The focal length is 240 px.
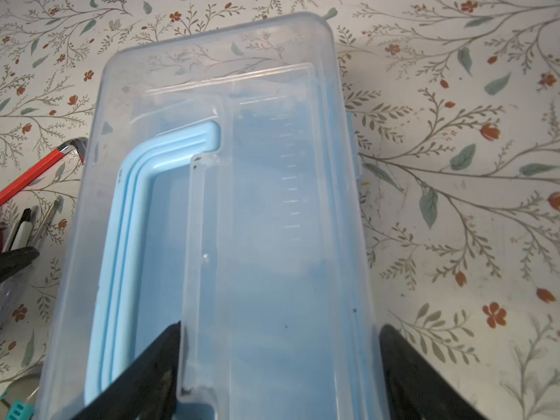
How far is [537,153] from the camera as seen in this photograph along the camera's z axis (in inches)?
7.97

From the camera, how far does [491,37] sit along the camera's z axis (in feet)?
0.777

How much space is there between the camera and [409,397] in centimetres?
7.5

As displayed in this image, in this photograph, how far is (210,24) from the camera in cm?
31.5

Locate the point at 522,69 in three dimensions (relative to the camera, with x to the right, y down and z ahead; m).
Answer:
(0.235, -0.128, 0.223)

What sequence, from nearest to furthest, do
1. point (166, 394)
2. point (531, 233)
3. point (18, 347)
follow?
point (166, 394)
point (531, 233)
point (18, 347)

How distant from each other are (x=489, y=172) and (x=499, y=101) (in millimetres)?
71

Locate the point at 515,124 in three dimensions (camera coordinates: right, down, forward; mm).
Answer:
(216, -73, 212)

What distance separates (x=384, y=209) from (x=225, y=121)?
6.19 inches

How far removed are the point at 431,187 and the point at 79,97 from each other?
0.447 metres

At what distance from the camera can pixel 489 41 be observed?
236 mm

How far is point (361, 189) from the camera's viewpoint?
22.3cm

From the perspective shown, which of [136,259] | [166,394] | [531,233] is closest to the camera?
[166,394]

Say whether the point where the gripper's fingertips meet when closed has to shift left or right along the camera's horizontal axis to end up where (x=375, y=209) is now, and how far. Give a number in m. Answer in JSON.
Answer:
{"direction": "right", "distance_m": 0.088}

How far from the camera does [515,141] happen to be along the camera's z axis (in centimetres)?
20.8

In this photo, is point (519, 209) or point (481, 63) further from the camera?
point (481, 63)

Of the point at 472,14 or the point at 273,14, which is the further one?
the point at 273,14

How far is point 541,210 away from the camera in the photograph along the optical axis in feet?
0.628

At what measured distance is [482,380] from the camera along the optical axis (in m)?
0.172

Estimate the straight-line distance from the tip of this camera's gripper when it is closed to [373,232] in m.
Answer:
0.146

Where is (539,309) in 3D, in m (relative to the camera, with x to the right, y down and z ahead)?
(0.195, 0.069, 0.176)

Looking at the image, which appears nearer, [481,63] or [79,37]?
[481,63]

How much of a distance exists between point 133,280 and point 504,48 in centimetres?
37.1

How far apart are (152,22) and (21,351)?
408 millimetres

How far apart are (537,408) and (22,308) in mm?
465

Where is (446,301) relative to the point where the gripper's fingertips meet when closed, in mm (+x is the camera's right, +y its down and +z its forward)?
(134, 20, 93)

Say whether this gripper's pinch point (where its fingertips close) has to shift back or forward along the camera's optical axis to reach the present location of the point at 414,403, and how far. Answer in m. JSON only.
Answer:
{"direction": "back", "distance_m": 0.023}
